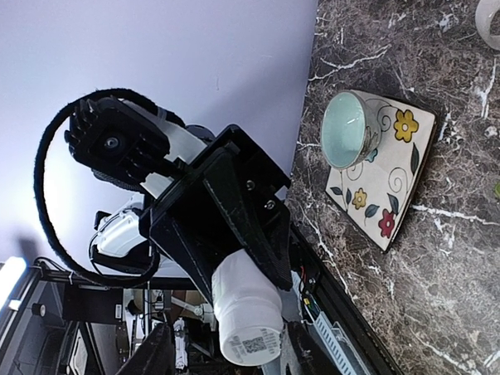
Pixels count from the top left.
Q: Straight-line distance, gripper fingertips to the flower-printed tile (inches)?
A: Approximately 15.2 inches.
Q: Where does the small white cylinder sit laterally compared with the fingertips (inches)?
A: 0.3 inches to the right.
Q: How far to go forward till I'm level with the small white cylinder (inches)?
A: Approximately 0.6 inches.
